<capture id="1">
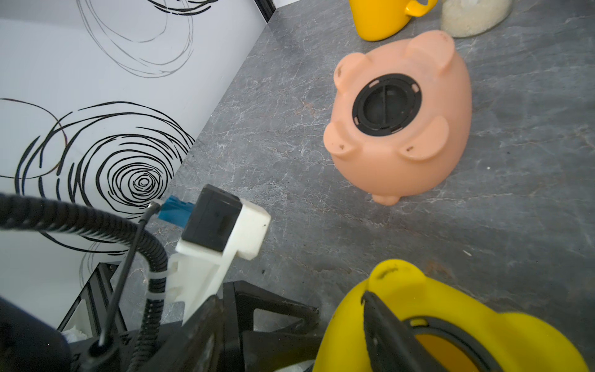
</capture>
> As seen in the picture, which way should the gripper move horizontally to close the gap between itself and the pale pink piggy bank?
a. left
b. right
b. right
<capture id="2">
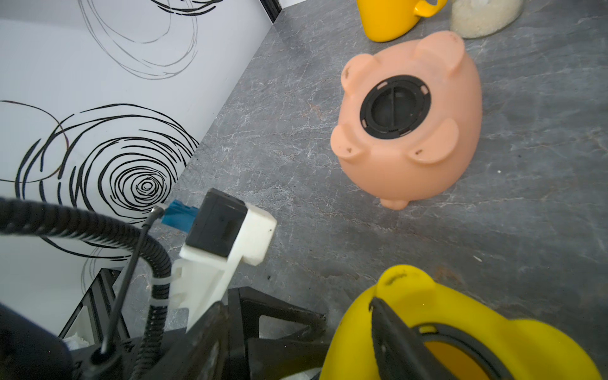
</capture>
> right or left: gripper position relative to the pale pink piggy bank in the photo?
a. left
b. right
a. left
